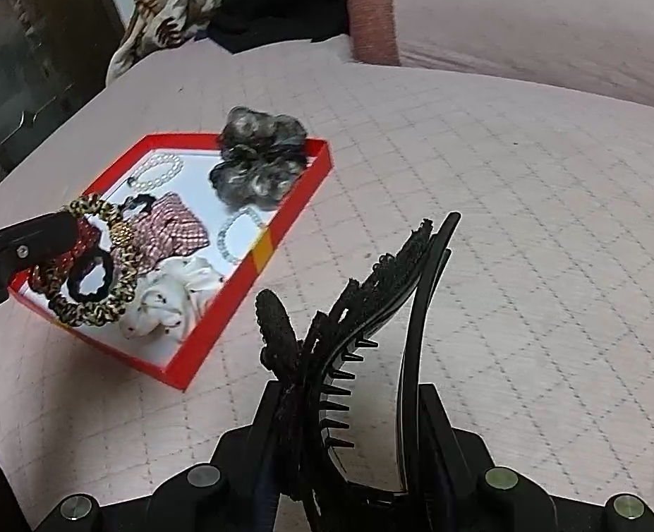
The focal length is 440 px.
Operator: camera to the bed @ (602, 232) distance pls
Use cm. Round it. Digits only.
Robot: 30
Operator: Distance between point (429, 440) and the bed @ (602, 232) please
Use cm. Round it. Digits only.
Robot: 30
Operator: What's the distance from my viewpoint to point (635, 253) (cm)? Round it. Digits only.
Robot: 28
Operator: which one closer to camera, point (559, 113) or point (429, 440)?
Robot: point (429, 440)
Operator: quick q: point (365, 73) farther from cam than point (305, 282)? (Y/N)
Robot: Y.
